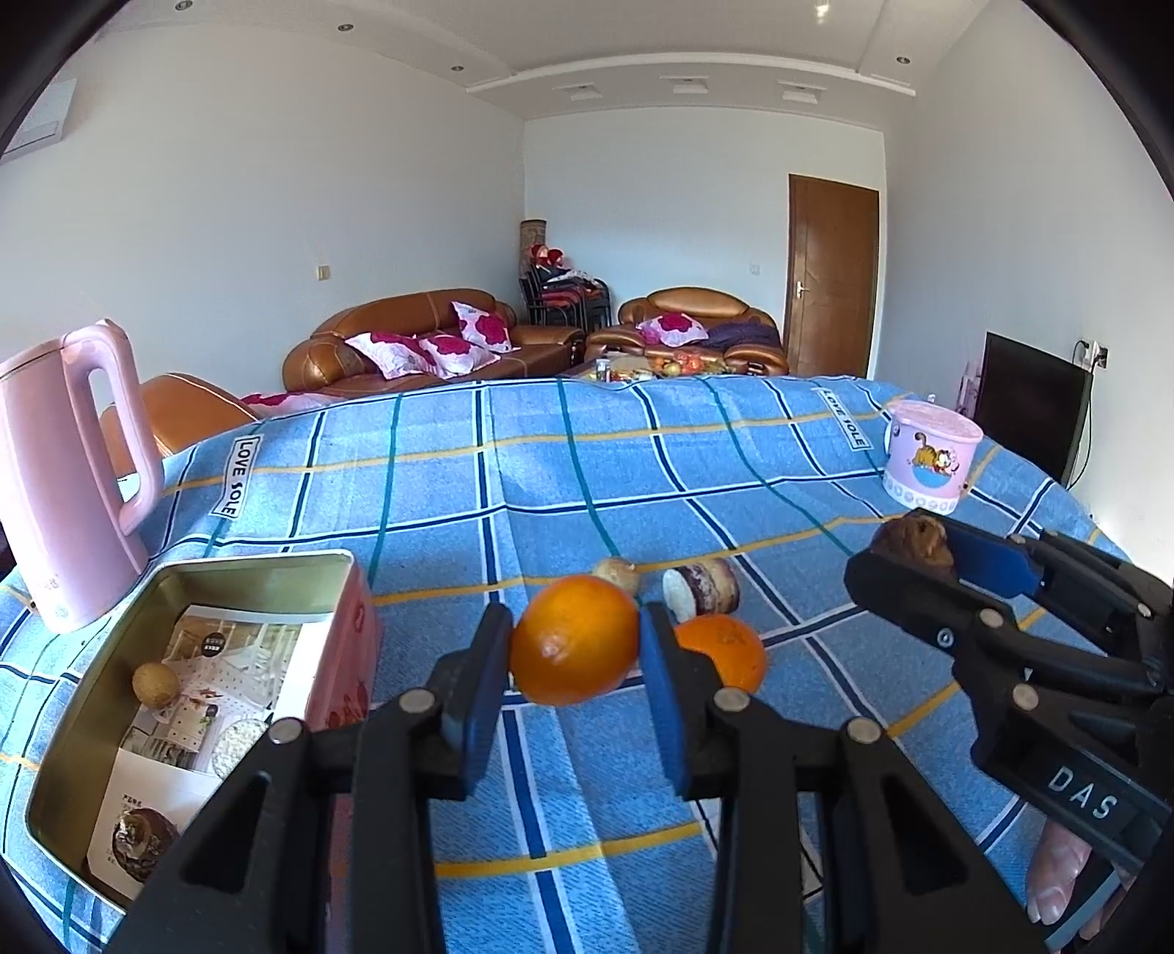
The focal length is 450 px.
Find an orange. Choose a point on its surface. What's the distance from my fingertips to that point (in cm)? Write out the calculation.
Where the fingertips would meet: at (573, 618), depth ~ 13.1 cm
Orange: at (577, 637), depth ~ 10.9 cm
Ahead = object depth - fingertip depth = 10.9 - 13.1 = -2.2 cm
Right of the fingertips ~ 0.1 cm
Down from the fingertips ~ -0.1 cm
Straight-line distance = sqrt(ahead**2 + right**2 + down**2) = sqrt((-2.2)**2 + 0.1**2 + (-0.1)**2) = 2.2 cm
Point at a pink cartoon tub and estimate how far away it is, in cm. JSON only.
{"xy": [931, 442], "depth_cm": 29.3}
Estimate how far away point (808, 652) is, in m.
0.198
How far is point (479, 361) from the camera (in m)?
2.494
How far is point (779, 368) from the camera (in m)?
2.895
